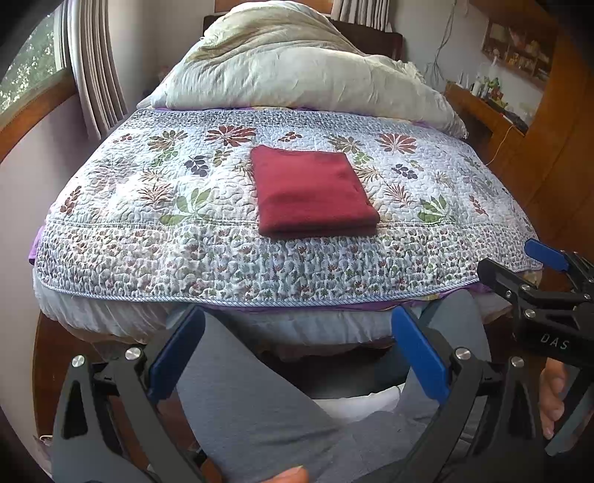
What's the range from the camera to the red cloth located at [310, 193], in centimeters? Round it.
44
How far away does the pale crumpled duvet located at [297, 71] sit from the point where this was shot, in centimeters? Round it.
74
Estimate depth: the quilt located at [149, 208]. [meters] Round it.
0.42
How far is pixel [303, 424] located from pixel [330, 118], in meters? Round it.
0.98
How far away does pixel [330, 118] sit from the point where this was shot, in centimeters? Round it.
84
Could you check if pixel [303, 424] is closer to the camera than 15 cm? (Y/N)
N.
